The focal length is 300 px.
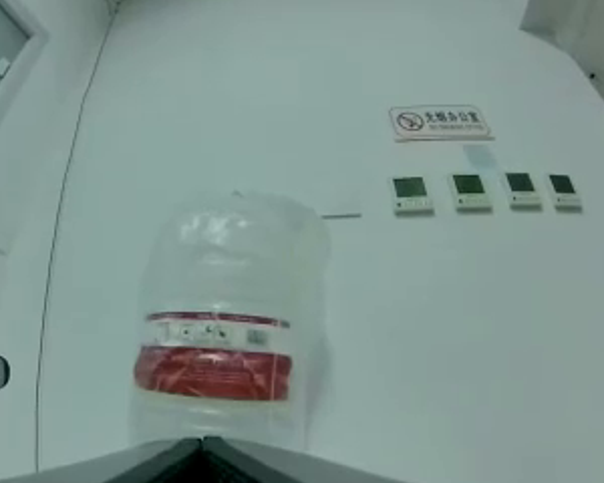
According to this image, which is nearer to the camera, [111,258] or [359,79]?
[111,258]

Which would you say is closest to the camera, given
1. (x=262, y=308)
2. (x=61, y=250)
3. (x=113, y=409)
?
(x=262, y=308)

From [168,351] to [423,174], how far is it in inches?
26.00

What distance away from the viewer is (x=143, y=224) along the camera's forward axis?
2.301 ft

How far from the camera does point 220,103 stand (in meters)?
0.878

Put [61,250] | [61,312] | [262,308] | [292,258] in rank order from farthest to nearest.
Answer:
[61,250] → [61,312] → [292,258] → [262,308]

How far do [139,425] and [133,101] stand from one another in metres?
1.056

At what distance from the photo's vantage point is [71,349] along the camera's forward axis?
0.557 metres

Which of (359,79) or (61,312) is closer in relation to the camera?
(61,312)

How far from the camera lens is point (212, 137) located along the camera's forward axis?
0.816 meters

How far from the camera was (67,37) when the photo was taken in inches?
41.26

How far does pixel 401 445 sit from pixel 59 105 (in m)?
1.587

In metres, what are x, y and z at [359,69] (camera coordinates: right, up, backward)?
(0.190, 0.508, -0.903)

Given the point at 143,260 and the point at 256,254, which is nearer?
the point at 256,254

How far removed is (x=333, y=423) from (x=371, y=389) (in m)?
0.093

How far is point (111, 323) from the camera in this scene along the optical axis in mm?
586

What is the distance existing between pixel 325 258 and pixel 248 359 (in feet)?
0.661

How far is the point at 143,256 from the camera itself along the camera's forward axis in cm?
66.0

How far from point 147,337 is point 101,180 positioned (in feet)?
2.214

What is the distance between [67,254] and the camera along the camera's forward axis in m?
0.677

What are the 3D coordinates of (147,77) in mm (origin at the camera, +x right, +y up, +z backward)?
(-532, 642, -998)

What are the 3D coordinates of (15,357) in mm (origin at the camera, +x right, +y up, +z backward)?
(-758, -304, -544)

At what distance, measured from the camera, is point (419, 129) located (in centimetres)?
78.5
